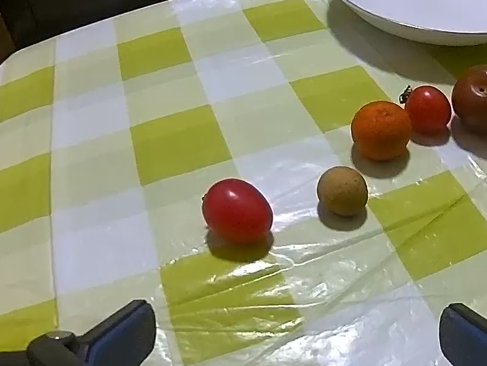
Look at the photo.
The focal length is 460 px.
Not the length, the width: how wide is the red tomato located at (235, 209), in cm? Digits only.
4
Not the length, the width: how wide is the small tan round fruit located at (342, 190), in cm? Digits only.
3
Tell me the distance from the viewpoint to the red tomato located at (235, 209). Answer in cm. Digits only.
21
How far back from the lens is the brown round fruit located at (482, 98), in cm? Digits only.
25
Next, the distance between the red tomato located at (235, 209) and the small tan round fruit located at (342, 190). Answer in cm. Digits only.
5
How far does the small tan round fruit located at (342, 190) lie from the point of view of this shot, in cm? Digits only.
23
